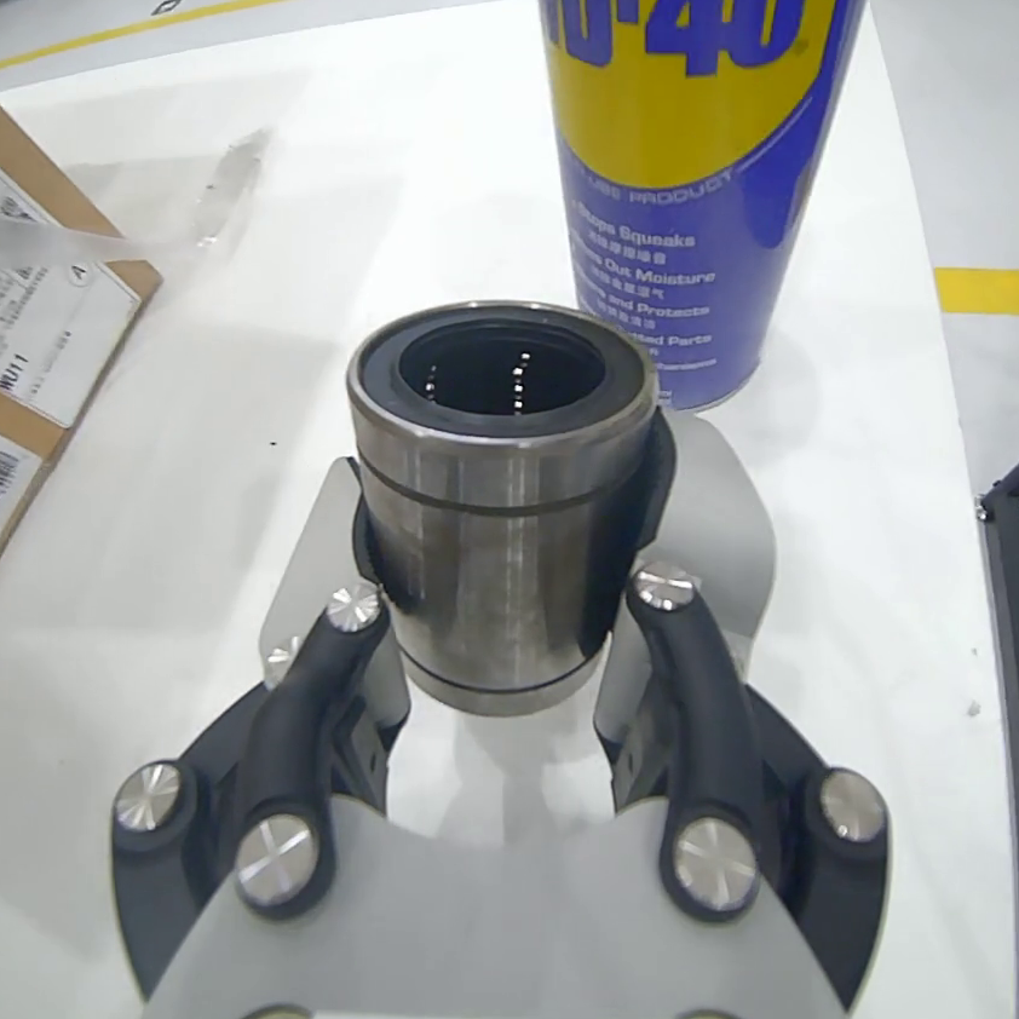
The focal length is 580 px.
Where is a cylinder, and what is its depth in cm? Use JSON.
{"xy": [500, 426], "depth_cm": 8.6}
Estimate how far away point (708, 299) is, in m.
0.16
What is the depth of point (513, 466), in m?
0.09
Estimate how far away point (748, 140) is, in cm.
11.6
